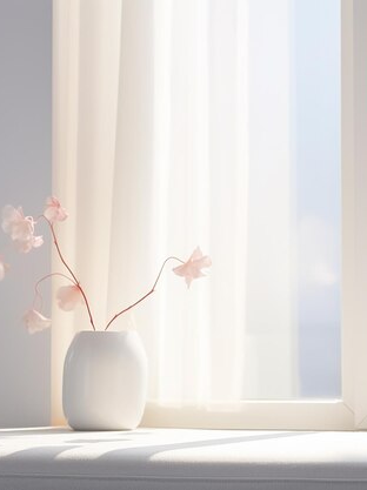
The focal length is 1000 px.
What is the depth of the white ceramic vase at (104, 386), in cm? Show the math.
Edges: (106, 330), (106, 430)
Real span ≈ 24.9 cm
Span in the image = 430 - 330 = 100 px
Depth = focal length × real span / span in the image = 1000 × 24.9 / 100 = 249.0 cm
